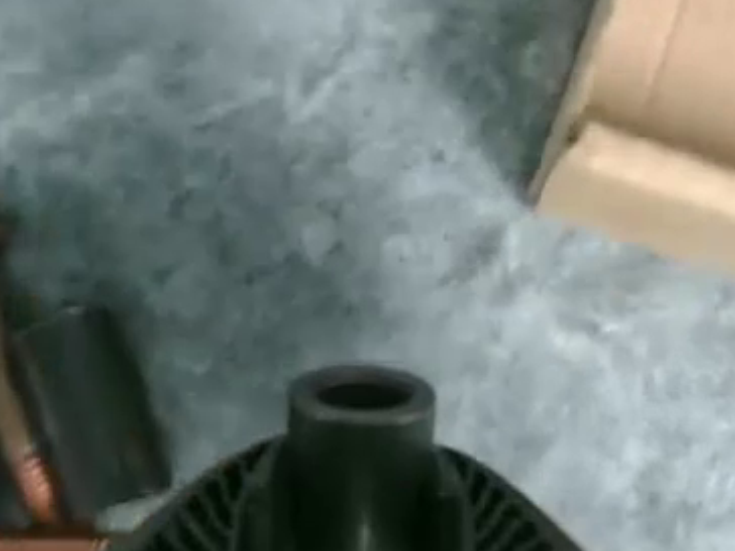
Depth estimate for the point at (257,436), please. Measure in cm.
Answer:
15.7 centimetres
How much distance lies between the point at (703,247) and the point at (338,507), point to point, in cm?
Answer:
6.1 centimetres
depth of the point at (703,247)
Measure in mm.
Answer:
125 millimetres
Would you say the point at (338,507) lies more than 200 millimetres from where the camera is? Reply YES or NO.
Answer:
NO
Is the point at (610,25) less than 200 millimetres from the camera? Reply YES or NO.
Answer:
YES
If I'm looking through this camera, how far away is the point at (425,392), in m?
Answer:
0.119 metres
